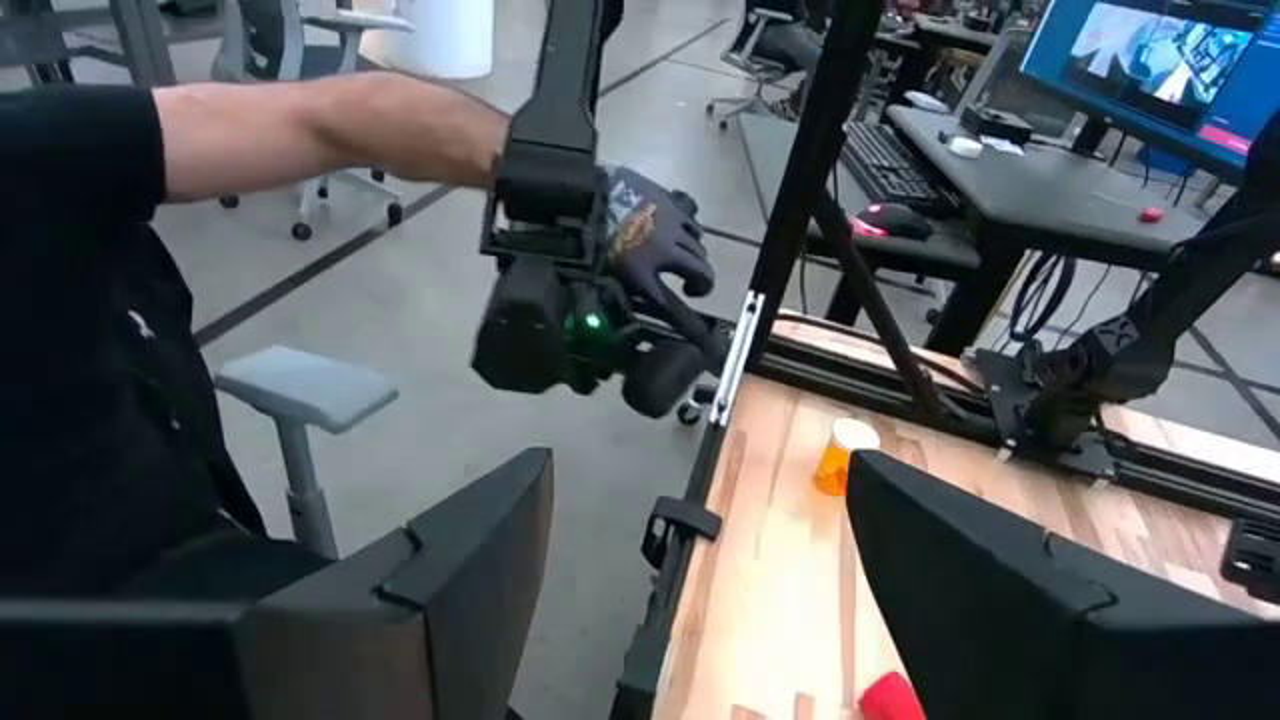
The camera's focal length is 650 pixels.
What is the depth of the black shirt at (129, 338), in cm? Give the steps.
Real size ≈ 41.5 cm
Endpoints: (129, 577), (130, 89)
Apparent size = √((130 − 129)² + (577 − 89)²) = 488 px
Depth = focal length × real size ÷ apparent size = 650 × 41.5 ÷ 488 = 55.3 cm
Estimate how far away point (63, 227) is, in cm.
46.8
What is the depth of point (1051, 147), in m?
1.430
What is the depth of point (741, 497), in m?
0.630
